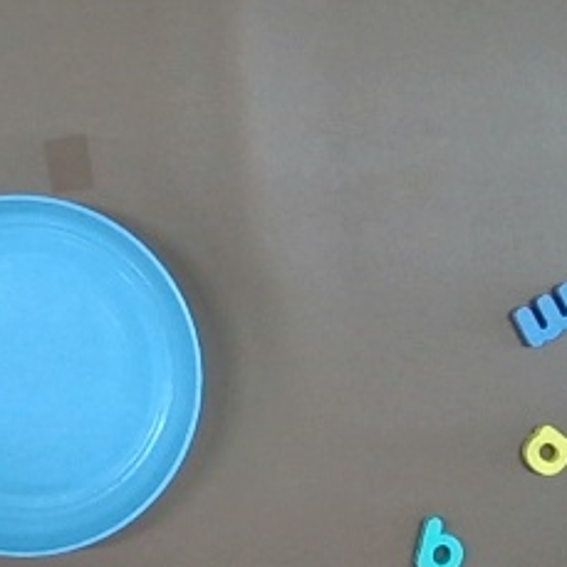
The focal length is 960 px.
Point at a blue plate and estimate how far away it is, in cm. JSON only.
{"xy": [18, 355], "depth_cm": 54.2}
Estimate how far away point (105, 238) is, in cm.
52.3
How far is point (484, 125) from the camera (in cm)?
52.9
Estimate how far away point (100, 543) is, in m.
0.556
